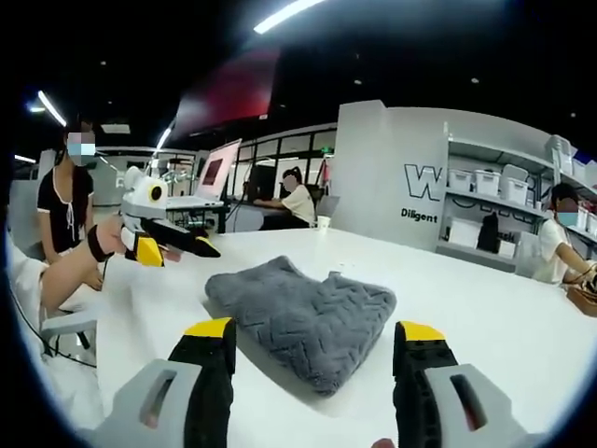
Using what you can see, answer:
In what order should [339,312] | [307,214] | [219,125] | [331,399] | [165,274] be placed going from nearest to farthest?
[331,399] < [339,312] < [165,274] < [219,125] < [307,214]

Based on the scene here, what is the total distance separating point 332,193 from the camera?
292.5 centimetres

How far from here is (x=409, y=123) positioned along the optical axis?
2.23m

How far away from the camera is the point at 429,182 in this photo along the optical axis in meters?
2.19

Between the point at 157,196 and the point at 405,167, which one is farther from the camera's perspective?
the point at 405,167

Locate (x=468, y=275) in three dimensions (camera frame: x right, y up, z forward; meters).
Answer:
(0.583, -0.155, 0.530)

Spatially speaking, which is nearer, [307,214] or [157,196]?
[157,196]

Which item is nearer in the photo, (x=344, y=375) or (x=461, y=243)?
(x=344, y=375)

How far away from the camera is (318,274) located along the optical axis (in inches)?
18.35

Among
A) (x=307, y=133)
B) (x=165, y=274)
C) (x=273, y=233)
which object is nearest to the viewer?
(x=165, y=274)

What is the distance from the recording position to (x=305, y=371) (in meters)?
0.14

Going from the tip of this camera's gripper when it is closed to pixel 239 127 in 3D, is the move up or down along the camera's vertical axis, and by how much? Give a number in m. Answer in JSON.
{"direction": "up", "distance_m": 0.444}

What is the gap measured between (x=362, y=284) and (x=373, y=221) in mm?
2611

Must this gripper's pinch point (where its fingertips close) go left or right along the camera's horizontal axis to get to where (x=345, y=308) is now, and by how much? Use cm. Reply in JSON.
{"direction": "right", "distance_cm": 3.2}

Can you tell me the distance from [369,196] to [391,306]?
8.548 feet

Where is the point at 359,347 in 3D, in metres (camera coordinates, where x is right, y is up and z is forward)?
(0.051, -0.113, 0.167)

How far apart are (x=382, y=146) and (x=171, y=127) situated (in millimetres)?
4799

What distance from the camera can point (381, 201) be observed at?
2.61m

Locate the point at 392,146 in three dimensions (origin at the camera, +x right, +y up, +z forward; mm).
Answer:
(1194, 1239, 2434)

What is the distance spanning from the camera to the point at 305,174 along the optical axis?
12.827ft

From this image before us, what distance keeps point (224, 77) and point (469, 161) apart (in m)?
2.59

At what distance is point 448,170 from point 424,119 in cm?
99.8

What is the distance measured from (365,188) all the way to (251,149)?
3602mm

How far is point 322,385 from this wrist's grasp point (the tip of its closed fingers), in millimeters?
73

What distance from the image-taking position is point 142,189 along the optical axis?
8.20 inches

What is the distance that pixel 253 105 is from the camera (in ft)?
1.77

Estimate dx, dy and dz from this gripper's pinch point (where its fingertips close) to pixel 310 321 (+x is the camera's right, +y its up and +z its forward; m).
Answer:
(-0.009, -0.036, 0.062)
